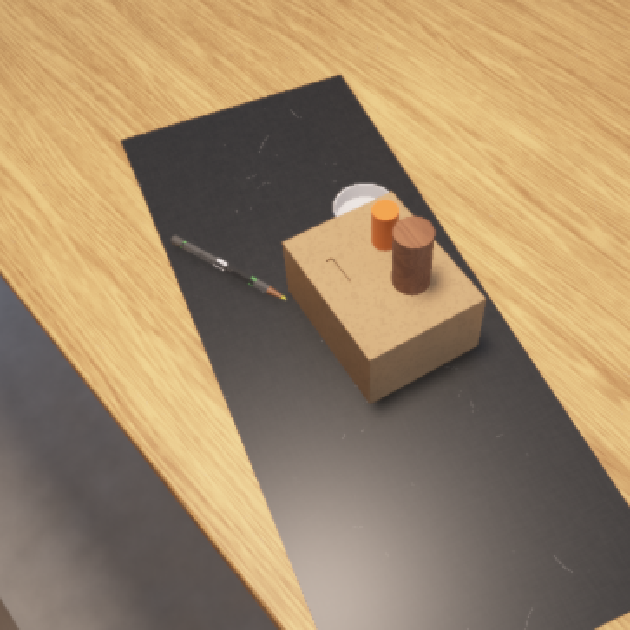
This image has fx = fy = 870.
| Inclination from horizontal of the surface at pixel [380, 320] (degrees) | 0 degrees |
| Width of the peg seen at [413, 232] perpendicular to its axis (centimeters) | 3.5 centimetres |
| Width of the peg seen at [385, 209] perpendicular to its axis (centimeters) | 2.5 centimetres |
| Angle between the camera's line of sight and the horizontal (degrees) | 55 degrees |
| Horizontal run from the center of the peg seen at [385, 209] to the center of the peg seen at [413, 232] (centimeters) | 5.1 centimetres |
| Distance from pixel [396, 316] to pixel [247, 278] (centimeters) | 18.5 centimetres |
